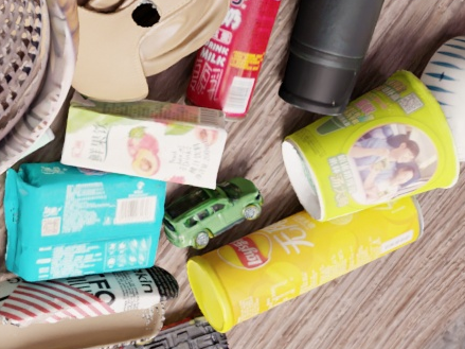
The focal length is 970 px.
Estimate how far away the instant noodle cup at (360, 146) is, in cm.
85.0
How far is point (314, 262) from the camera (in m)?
0.85
